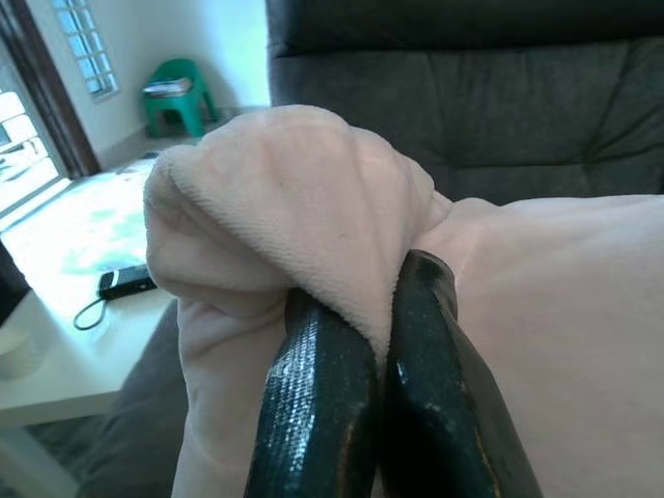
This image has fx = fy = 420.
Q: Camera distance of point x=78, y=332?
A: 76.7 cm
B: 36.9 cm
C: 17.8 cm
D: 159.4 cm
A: A
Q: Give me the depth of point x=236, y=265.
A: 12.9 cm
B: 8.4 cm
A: B
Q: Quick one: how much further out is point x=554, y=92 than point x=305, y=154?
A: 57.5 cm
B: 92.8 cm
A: A
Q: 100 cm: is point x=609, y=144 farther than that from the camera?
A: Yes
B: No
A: B
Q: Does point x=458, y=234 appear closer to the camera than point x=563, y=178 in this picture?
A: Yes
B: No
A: A
